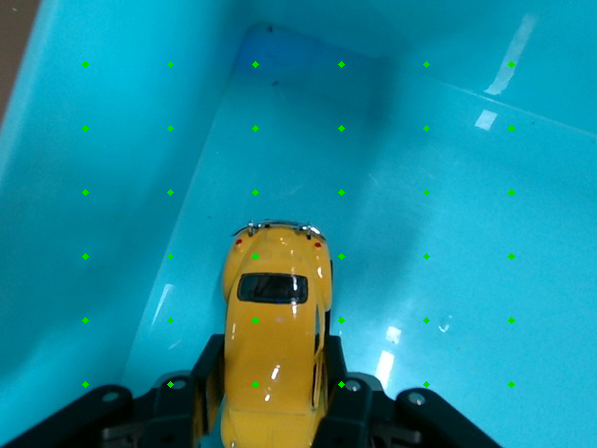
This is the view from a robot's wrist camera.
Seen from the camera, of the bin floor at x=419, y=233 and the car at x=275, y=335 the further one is the bin floor.
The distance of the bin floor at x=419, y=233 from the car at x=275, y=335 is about 9.2 centimetres.
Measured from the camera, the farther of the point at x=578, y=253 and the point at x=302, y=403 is the point at x=578, y=253.
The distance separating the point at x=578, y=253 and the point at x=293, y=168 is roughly 14.9 centimetres.
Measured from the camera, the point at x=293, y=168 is 18.9 centimetres away.
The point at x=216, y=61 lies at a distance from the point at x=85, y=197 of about 9.4 centimetres.
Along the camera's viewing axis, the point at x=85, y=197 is 12.4 centimetres out.
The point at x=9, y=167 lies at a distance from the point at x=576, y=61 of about 20.2 centimetres.
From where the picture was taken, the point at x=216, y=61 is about 17.6 centimetres away.
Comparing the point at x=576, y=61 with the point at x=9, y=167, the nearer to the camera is the point at x=9, y=167.
